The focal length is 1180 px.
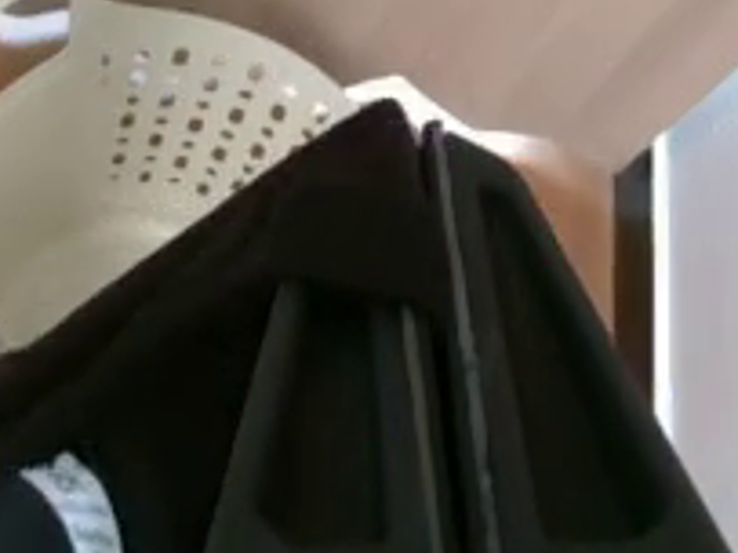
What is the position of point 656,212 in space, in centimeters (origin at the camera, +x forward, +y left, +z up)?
(118.4, -28.7, 6.6)

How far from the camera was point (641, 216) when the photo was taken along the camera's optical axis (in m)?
1.240

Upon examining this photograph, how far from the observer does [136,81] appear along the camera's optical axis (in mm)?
1084

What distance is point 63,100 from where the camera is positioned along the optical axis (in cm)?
109.1

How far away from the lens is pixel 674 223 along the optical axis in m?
1.150

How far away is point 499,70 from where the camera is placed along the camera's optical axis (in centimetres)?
137.2

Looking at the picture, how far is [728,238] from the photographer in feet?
3.465

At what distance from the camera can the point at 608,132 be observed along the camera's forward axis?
1327 mm

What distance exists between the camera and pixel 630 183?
1286mm

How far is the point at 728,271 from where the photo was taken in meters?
1.049

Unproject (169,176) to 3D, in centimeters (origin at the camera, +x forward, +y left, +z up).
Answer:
(115.5, 19.8, 10.1)
